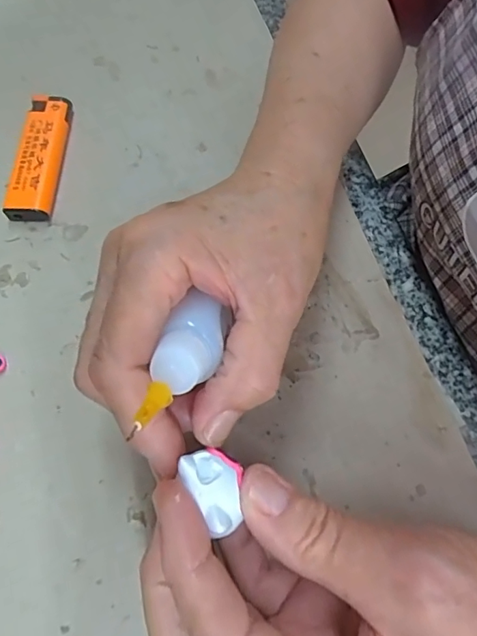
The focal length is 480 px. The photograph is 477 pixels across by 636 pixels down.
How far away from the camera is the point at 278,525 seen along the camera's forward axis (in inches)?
6.11

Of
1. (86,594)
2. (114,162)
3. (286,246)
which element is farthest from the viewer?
(114,162)

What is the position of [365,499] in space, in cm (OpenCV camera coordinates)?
(5.5, 7.5, 21.9)

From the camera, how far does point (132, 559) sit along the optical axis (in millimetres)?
210

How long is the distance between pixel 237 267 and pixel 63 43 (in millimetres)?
245

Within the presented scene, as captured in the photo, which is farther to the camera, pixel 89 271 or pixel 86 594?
pixel 89 271

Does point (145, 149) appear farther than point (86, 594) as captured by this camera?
Yes

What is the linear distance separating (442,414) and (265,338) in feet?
0.390

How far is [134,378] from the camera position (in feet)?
0.507

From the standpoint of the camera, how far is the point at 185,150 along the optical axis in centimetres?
27.8

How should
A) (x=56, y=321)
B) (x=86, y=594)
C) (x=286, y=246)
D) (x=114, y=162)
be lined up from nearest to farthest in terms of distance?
(x=286, y=246)
(x=86, y=594)
(x=56, y=321)
(x=114, y=162)

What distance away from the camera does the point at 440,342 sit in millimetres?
252

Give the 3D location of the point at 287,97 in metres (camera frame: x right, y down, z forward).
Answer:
(0.024, -0.109, 0.220)

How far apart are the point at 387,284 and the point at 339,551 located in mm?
151

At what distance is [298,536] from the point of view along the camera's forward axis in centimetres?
15.3

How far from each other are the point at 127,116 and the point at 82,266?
0.103 m

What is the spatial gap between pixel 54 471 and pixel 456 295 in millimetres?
202

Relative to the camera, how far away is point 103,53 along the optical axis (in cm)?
30.2

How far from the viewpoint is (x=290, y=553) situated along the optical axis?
0.153m

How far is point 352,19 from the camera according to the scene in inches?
9.65

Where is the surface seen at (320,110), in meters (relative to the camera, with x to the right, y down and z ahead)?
(0.039, -0.099, 0.213)

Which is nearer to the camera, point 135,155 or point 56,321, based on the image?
point 56,321

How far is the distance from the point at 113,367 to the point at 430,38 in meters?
0.214
